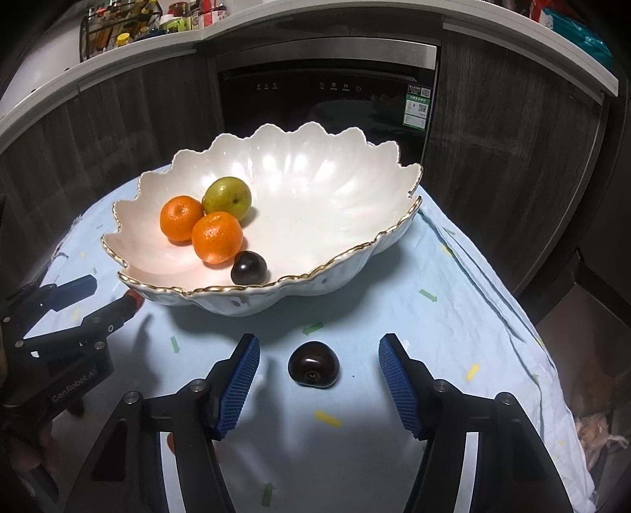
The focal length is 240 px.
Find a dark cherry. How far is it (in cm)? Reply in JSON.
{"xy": [248, 268], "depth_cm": 16.2}
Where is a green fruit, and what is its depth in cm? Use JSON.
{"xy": [228, 198], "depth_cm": 20.0}
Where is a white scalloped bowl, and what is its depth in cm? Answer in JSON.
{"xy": [335, 185], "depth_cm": 25.8}
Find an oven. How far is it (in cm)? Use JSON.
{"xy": [327, 98], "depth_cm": 40.7}
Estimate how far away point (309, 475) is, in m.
0.094
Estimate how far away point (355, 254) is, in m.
0.107
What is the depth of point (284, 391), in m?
0.130
